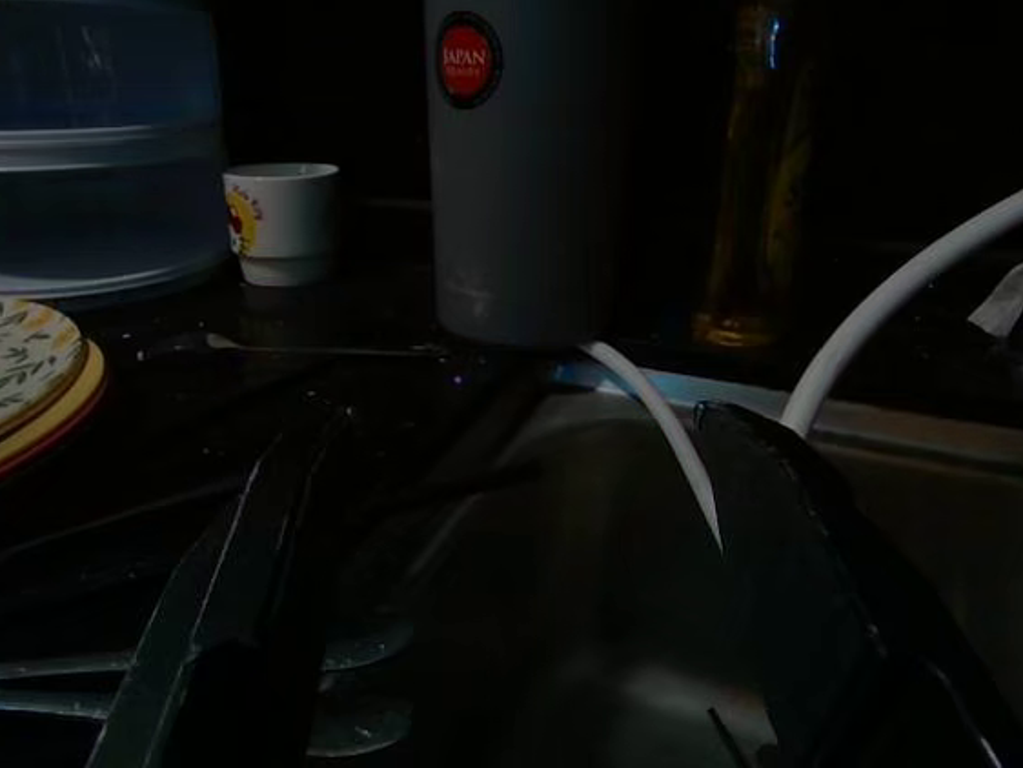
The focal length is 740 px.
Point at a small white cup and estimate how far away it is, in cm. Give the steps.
Position in the image: (283, 226)
Endpoints: (230, 224), (334, 224)
Span in the image = 334 - 230 = 104 px
True span ≈ 7.3 cm
Distance from the camera = focal length · true span / span in the image = 740 · 7.3 / 104 = 51.9 cm
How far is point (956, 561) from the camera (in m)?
0.38
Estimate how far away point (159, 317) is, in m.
0.48
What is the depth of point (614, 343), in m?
0.45
